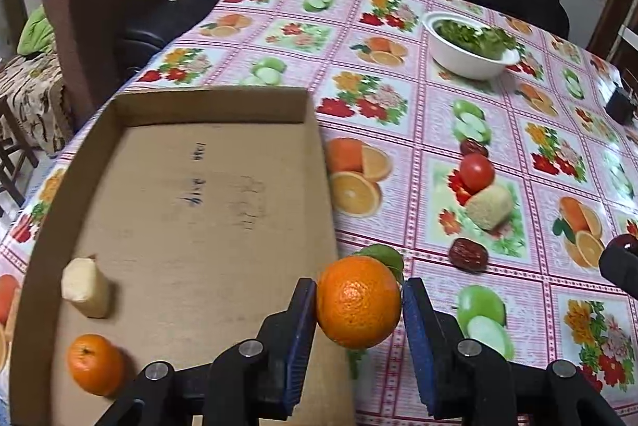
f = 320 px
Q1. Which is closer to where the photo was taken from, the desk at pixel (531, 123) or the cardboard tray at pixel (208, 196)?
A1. The cardboard tray, by the look of it.

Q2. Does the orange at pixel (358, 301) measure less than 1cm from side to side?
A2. no

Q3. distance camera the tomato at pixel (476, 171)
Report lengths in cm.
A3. Somewhere near 26.6cm.

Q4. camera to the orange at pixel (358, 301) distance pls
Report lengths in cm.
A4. 10.2cm or so.

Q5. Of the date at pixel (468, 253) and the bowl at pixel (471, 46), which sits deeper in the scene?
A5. Farther: the bowl

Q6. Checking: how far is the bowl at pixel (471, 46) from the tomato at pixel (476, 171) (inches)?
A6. Around 8.7in.

